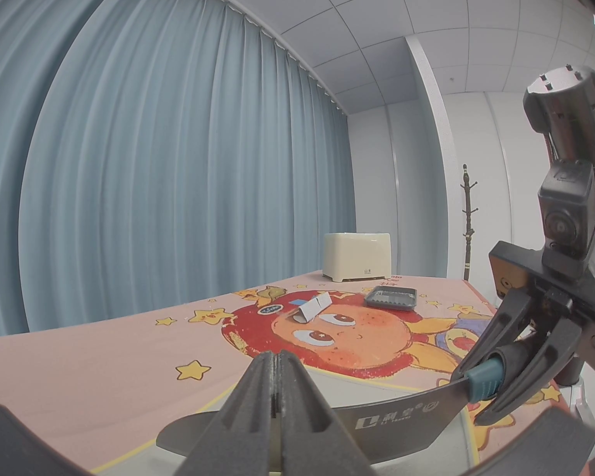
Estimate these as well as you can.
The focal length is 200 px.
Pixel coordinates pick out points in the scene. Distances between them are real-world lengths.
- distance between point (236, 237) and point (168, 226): 0.39 meters.
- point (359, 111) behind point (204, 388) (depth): 2.64 meters.
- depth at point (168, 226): 0.78 meters.
